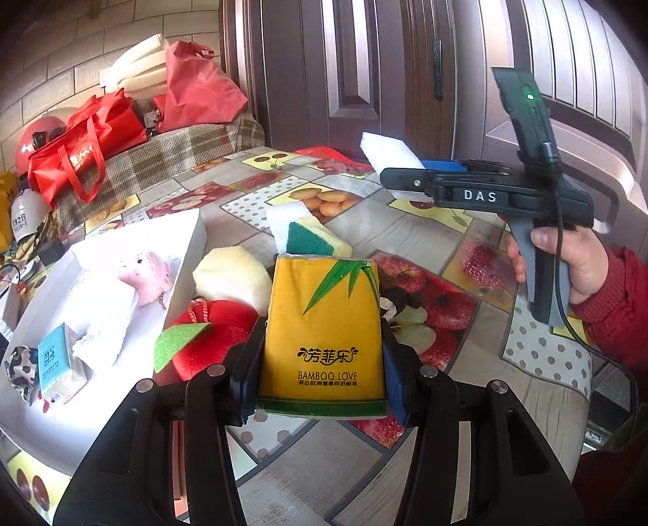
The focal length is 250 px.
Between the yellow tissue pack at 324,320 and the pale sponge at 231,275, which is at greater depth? The pale sponge is more distant.
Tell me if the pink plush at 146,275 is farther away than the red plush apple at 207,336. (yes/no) yes
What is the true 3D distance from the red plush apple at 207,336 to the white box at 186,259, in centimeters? I get 11.1 cm.
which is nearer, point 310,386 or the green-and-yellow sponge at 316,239 Looks like point 310,386.
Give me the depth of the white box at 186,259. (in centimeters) It's roughly 20.5 cm from the lens.
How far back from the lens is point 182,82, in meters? 0.508 m, roughly.
